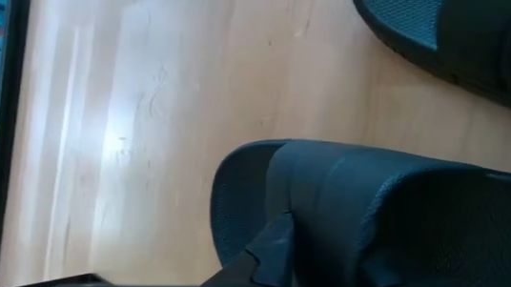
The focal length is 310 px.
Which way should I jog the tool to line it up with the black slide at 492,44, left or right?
Pretty sure it's right.
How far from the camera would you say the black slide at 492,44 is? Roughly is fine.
92 millimeters from the camera.
